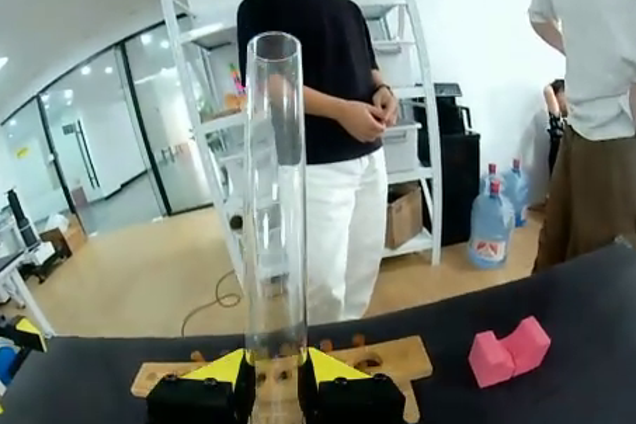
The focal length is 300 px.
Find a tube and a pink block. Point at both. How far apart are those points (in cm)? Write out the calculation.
Tube: at (273, 135), depth ≈ 9.5 cm
Pink block: at (492, 362), depth ≈ 20.6 cm
Gap across the image ≈ 24.0 cm
Depth gap = 20.6 − 9.5 = 11.1 cm
Distance = √(gap across the image² + depth gap²) = √(24.0² + 11.1²) = 26.4 cm
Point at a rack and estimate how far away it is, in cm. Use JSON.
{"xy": [205, 44], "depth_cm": 132.7}
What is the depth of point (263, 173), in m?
0.094
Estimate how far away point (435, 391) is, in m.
0.237
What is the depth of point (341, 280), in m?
1.018
